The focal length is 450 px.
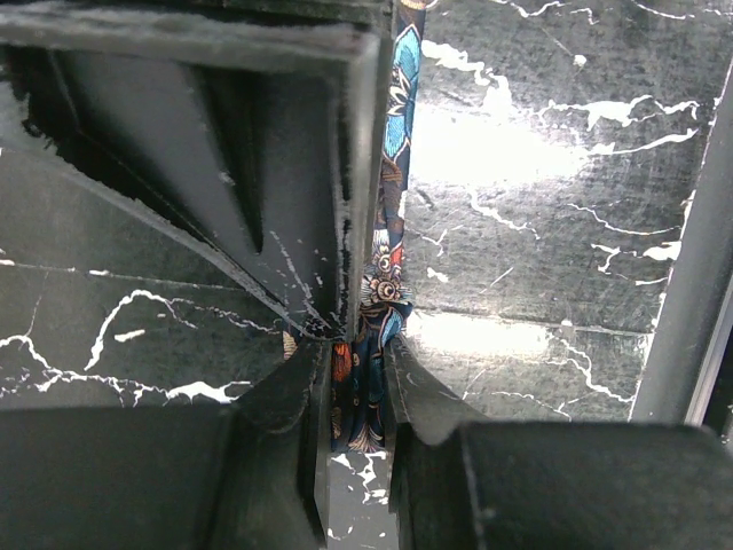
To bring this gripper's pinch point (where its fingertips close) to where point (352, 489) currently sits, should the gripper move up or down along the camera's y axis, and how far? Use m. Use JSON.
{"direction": "down", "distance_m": 0.068}

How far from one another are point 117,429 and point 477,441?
30 mm

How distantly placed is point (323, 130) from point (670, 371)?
18.4 cm

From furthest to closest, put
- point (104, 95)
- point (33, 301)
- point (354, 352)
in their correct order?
point (33, 301), point (354, 352), point (104, 95)

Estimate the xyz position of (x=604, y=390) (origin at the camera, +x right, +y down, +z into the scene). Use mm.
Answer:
(96, 45, 180)

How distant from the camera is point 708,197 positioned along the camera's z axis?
163mm

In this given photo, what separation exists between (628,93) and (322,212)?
0.132 meters

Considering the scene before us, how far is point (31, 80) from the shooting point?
6.8 cm

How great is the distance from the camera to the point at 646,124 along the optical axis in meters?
0.155

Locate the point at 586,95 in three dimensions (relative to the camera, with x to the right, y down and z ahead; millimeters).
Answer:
(75, -63, 151)

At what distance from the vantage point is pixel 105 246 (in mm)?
153

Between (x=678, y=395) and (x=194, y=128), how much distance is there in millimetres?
207

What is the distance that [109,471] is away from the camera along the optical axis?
3.1cm

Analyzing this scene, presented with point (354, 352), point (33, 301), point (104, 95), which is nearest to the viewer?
point (104, 95)

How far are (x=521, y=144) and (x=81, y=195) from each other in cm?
15.0

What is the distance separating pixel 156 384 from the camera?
167mm

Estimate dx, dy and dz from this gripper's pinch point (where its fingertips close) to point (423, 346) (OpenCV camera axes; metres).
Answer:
(0.023, 0.006, 0.021)

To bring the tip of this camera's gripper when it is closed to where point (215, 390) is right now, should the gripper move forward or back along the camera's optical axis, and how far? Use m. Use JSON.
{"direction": "forward", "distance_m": 0.020}

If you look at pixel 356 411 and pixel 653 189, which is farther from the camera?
pixel 653 189

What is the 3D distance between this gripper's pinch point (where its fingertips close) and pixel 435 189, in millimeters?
57

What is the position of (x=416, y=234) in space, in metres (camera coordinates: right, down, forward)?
(0.017, -0.016, 0.159)

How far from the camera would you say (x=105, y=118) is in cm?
7.2

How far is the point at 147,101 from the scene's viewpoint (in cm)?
6.6

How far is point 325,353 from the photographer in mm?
116

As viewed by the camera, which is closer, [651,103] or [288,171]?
[288,171]

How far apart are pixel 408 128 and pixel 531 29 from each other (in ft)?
0.190
